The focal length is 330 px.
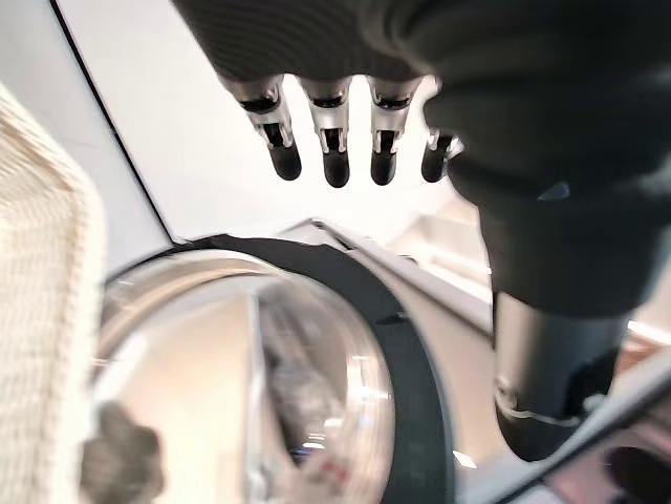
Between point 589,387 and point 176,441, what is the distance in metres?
0.25

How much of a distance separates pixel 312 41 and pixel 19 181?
1.010 feet

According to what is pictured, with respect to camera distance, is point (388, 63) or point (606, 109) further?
point (388, 63)

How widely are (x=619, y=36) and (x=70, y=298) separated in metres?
0.30

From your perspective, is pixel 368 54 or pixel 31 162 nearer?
pixel 368 54

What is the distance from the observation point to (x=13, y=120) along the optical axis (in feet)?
0.74

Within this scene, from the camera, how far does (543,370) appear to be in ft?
0.23

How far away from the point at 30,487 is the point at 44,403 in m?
0.04

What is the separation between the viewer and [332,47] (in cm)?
6.8

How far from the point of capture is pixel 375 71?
0.07 metres

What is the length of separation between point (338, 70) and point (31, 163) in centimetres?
29.9

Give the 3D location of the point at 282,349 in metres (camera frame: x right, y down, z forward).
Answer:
(-0.043, 0.055, 0.232)

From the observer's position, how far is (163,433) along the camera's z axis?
0.764 ft

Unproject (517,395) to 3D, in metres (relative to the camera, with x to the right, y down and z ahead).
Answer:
(0.042, 0.030, 0.079)

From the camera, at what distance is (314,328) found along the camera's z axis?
22.8 centimetres

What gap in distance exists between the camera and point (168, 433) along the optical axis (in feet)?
0.76

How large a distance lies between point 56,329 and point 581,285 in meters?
0.29

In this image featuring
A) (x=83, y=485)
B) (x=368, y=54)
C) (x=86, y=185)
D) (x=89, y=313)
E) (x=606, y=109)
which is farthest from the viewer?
(x=86, y=185)

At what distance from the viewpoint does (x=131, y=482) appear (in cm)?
21.1

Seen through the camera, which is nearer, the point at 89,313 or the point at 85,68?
the point at 89,313

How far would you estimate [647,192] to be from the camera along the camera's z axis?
1.84 inches

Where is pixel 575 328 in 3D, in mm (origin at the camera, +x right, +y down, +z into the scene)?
(44, 11, 63)

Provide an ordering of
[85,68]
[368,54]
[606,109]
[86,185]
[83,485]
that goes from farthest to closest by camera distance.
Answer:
1. [85,68]
2. [86,185]
3. [83,485]
4. [368,54]
5. [606,109]
